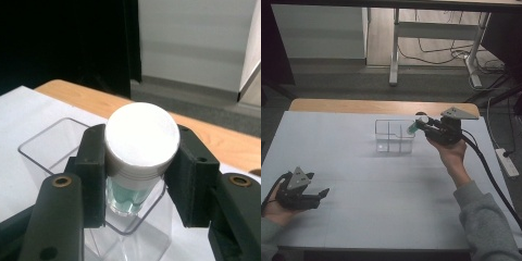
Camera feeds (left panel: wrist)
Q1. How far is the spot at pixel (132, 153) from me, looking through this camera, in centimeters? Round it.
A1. Close to 9 cm.

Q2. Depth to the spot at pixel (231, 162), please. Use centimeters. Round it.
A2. I'd estimate 33 cm.

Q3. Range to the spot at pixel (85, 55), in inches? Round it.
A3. Around 52 in.

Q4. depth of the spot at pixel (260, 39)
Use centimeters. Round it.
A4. Maybe 155 cm.

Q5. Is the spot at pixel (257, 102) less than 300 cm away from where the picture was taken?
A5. Yes

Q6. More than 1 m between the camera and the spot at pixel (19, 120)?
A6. No

